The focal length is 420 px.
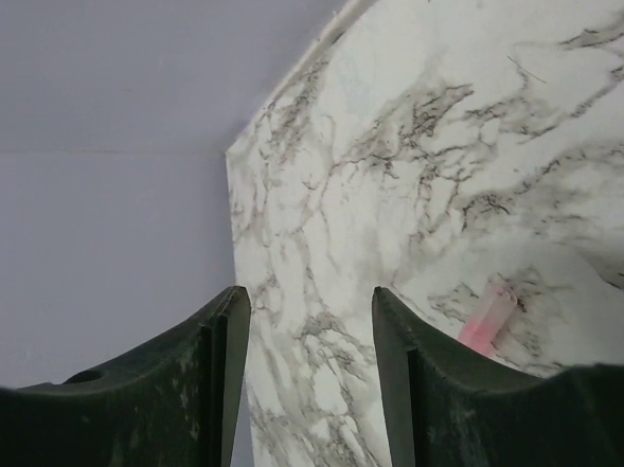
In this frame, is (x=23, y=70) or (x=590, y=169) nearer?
(x=590, y=169)

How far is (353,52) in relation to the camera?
0.848 ft

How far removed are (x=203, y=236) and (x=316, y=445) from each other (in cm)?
35.2

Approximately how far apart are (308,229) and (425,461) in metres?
0.273

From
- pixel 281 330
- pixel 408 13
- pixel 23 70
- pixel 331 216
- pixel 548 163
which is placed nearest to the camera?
pixel 548 163

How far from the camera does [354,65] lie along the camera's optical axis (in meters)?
0.258

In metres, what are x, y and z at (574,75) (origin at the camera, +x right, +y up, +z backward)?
(0.087, 0.052, -0.134)

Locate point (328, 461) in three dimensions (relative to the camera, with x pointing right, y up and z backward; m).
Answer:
(0.014, -0.188, -0.335)

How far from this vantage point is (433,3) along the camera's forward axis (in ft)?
0.628

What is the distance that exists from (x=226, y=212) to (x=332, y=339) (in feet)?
1.195

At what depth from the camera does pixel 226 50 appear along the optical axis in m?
0.322

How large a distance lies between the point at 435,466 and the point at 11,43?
356 mm

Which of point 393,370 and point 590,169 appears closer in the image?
point 393,370

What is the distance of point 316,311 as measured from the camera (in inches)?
13.24

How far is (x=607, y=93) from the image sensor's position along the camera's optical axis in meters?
0.125

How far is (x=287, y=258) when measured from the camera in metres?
0.387

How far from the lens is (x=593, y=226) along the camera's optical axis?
0.131 m

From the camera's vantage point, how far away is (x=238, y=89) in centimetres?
40.1

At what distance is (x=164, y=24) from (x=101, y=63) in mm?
79

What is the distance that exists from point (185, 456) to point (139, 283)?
1.763 ft

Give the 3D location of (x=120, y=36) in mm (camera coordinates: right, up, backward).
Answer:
(-131, 135, -289)

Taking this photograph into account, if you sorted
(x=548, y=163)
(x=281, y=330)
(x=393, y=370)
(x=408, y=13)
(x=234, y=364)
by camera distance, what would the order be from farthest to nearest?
(x=281, y=330), (x=408, y=13), (x=548, y=163), (x=234, y=364), (x=393, y=370)
